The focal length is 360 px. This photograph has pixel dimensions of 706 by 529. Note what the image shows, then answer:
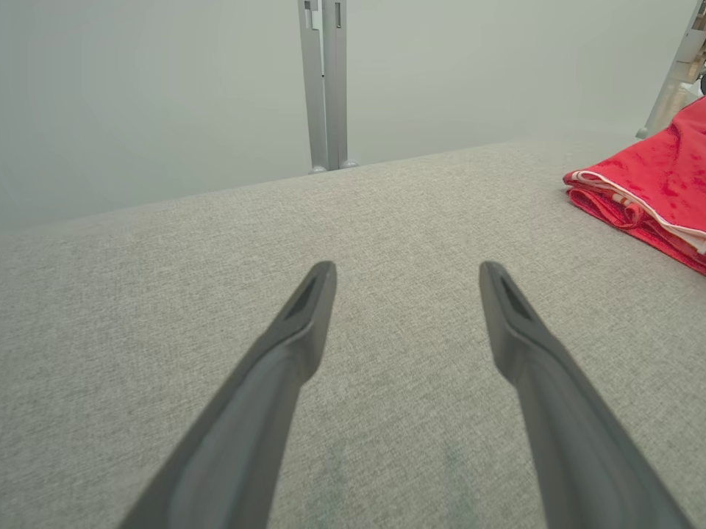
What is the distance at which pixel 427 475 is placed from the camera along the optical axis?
0.142 meters

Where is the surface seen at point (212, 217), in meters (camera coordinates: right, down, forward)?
(-0.112, -0.039, 0.302)

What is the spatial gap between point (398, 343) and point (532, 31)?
85.0cm

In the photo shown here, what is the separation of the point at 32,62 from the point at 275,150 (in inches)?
12.62

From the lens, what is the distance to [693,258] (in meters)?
0.239

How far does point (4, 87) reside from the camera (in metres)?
0.453

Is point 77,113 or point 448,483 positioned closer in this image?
point 448,483

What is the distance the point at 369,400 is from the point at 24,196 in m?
0.605

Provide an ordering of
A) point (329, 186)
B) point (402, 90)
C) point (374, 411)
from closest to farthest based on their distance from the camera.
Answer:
point (374, 411), point (329, 186), point (402, 90)

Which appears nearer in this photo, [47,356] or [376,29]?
[47,356]

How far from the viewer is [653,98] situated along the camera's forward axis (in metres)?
1.056

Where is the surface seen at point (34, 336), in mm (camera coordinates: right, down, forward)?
(-164, 37, 199)

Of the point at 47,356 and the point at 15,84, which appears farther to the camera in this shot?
the point at 15,84

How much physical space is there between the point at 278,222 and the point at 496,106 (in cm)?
72.4

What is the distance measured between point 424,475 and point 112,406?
5.40 inches

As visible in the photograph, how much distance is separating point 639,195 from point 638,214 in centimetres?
2.1

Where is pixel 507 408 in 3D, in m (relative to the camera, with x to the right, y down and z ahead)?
(0.072, 0.067, 0.162)

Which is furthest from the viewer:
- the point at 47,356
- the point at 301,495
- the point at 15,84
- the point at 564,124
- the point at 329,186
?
the point at 564,124

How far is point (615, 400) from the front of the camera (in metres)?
0.164

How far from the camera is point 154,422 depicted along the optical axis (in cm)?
16.2

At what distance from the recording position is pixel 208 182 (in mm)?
624

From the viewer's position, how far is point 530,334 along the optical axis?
0.076 m

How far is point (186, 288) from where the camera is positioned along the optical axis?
0.740 feet
